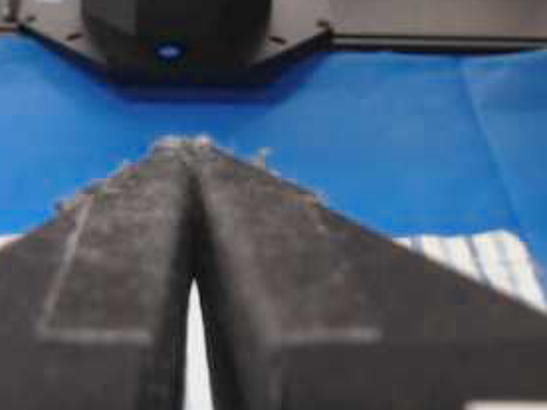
The z-distance from the camera to the point at (385, 185) is 68.2 cm.
The estimated depth of the point at (34, 36) from the camera is 77.6 cm.
The distance between the lens and the point at (316, 107) is 74.6 cm.
The camera is separated from the point at (438, 6) by 86.6 cm.
The point at (171, 8) is at a depth of 73.4 cm.
Looking through the camera, the point at (171, 125) is about 71.9 cm away.
The camera depth at the point at (484, 137) is 73.5 cm.
